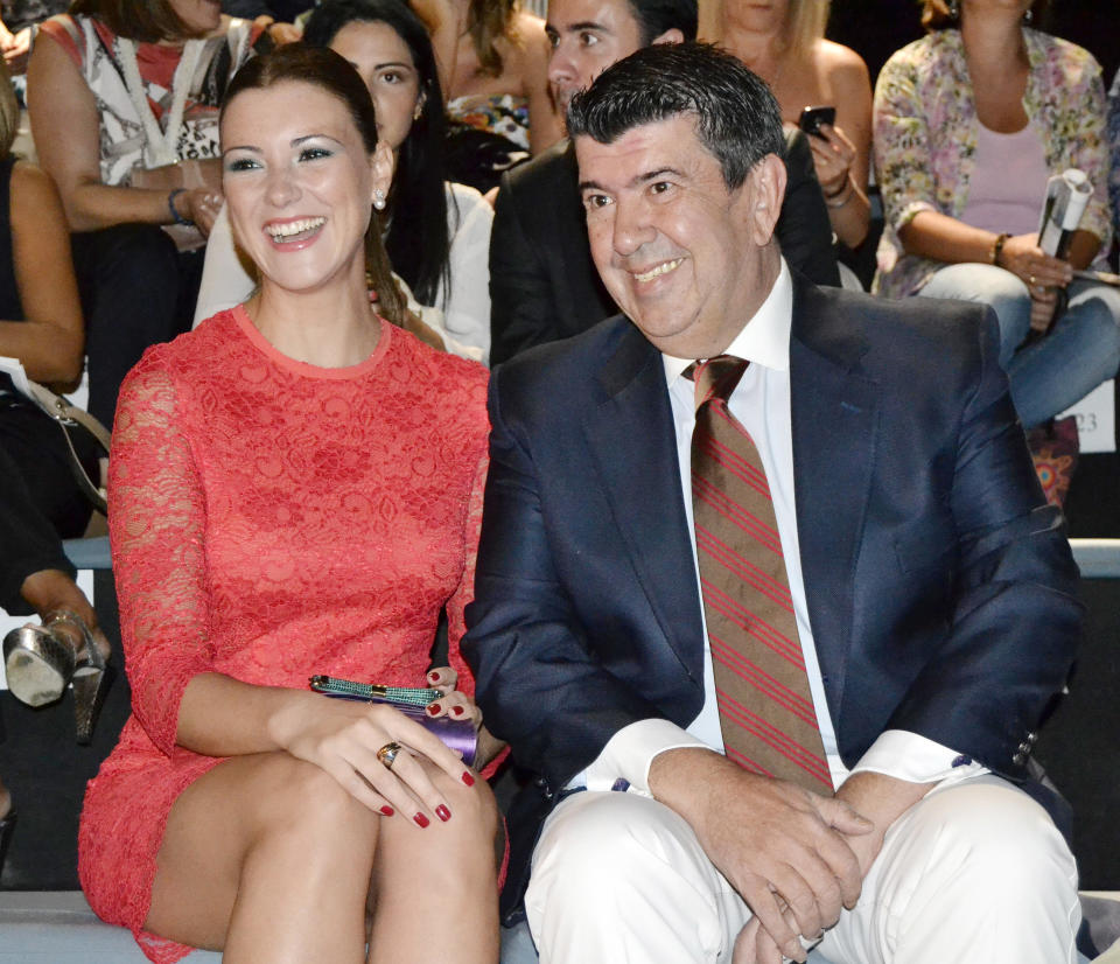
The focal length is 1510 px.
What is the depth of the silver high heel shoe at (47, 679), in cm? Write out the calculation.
Edge pixels: (77, 614), (77, 741)
Real size parallel to the image plane ≈ 20.2 cm
Apparent size = 741 - 614 = 127 px
Distance = focal length * real size / apparent size = 1510 * 20.2 / 127 = 240.2 cm
